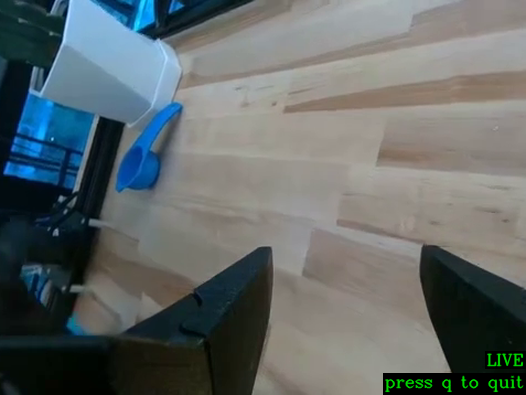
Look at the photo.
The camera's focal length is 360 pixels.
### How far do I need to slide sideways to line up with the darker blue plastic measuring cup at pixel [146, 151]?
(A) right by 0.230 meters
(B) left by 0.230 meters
(B)

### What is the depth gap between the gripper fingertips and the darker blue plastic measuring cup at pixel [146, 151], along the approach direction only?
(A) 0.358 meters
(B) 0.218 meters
(A)

